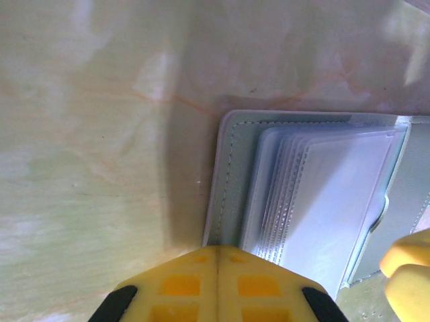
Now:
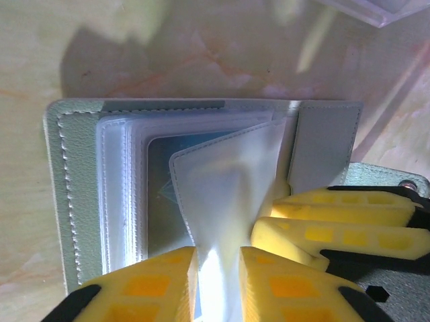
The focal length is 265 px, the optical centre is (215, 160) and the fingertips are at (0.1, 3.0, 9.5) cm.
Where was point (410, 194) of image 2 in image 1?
out of view
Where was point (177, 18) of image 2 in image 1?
[326, 41]
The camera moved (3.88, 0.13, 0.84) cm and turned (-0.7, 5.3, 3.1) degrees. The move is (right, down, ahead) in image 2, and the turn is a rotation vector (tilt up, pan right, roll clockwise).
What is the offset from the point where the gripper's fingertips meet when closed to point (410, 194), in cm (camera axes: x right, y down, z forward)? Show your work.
Same point in image 1: out of view, so can't triangulate
Depth ≈ 11.8 cm
Right of the camera = (x − centre x) × depth ÷ focal length = (410 − 215) × 11.8 ÷ 265 = 8.7 cm
Down from the camera = (y − centre y) × depth ÷ focal length = (194 − 160) × 11.8 ÷ 265 = 1.5 cm
Offset = (right, down, depth) − fingertips = (8.7, 1.5, 11.8) − (0.1, 3.0, 9.5) = (8.6, -1.5, 2.3) cm
Between the fingers? no
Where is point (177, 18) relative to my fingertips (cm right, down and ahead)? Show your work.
Same point in image 1: (326, 41)
Lens distortion: small
Without the rotation = (326, 41) rotated by (0.7, -5.3, -3.1) degrees = (292, 36)
Shift in x = 292 − 177 = 115 px
Pixels from centre = 292 − 215 = 77 px
Depth = (focal length × move right − pixels from centre × move ahead) ÷ shift = (265 × 3.88 − 77 × 0.84) ÷ 115 = (1028.2 − 64.68) ÷ 115 = 963.52 ÷ 115 = 8.4 cm
Right of the camera = (x − centre x) × depth ÷ focal length = (177 − 215) × 8.4 ÷ 265 = -1.2 cm
Down from the camera = (y − centre y) × depth ÷ focal length = (18 − 160) × 8.4 ÷ 265 = -4.5 cm
Offset = (right, down, depth) − fingertips = (-1.2, -4.5, 8.4) − (0.1, 3.0, 9.5) = (-1.3, -7.5, -1.1) cm
Between the fingers? no
